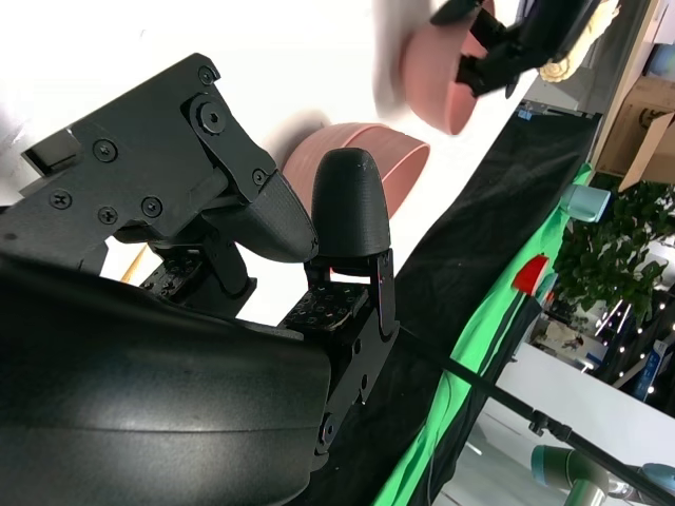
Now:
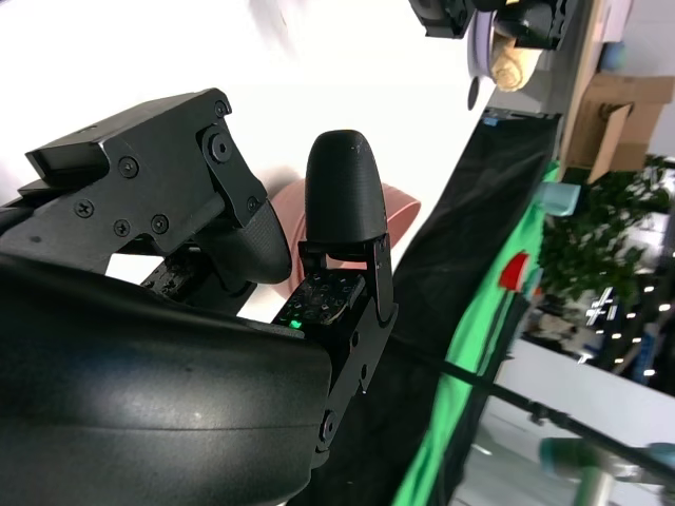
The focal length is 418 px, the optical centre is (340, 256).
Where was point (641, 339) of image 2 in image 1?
[648, 356]
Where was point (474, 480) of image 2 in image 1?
[463, 478]
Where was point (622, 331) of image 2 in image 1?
[627, 345]
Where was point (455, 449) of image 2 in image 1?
[447, 446]
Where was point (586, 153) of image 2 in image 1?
[620, 159]
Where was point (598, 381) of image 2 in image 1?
[599, 393]
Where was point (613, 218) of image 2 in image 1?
[636, 230]
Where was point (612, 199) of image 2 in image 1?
[637, 211]
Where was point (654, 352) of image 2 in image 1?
[658, 370]
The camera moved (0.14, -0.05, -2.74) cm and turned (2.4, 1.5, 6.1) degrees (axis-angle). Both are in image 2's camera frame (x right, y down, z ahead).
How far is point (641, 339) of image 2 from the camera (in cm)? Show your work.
Same point in image 1: (648, 356)
Lens distortion: small
Corrected for the turn = (648, 356) rotated by (-2.4, -1.5, -6.1) degrees = (644, 340)
Parallax in x = 644 - 641 = 3 px, too small to triangulate
Depth by eye ~ 428.5 cm
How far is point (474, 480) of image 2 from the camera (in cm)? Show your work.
Same point in image 1: (463, 478)
Lens distortion: small
Corrected for the turn = (463, 478) rotated by (-2.4, -1.5, -6.1) degrees = (478, 485)
Parallax in y = 485 - 480 = 5 px, too small to triangulate
Depth by eye ~ 177.1 cm
